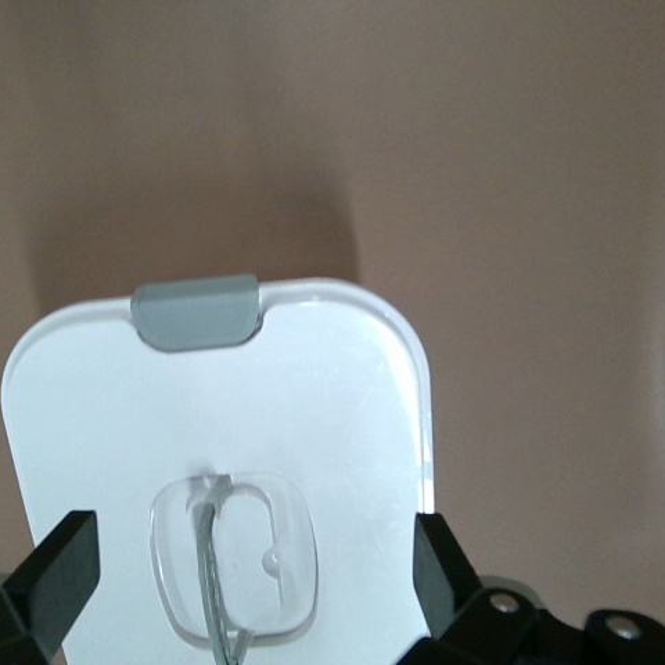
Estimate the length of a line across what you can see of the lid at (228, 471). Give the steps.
Actual size ≈ 23.7 cm
Edges: (17, 471), (432, 471)
Size in the image = 432 - 17 = 415 px
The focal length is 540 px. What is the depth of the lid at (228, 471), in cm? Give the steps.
Depth = focal length * actual size / size in the image = 540 * 23.7 / 415 = 30.8 cm
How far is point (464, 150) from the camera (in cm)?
40.0
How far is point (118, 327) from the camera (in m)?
0.275
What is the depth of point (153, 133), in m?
0.394
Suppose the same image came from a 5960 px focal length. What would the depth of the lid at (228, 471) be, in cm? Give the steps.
Depth = focal length * actual size / size in the image = 5960 * 23.7 / 415 = 340.4 cm
